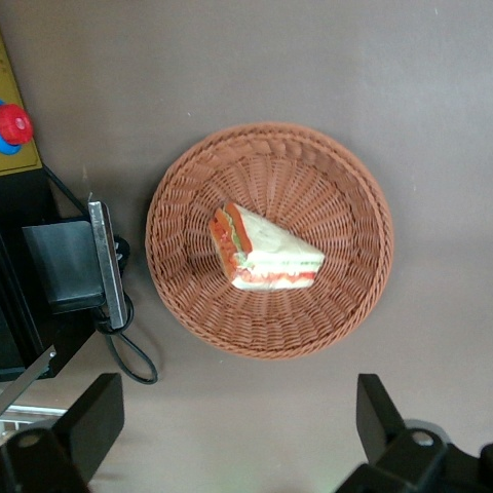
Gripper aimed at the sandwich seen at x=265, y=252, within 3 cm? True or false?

True.

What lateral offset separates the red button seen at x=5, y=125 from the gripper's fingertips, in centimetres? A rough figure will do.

Maybe 27 cm left.

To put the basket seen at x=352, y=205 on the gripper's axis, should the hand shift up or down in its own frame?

The gripper should go up.

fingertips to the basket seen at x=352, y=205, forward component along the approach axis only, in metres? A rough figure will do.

Roughly 0.34 m ahead of the tips.

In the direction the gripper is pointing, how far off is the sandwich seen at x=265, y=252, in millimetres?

Close to 246 mm.

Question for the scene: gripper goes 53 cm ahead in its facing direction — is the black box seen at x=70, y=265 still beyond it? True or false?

False.

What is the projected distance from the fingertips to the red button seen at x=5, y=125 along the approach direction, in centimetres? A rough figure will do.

28 cm or so.

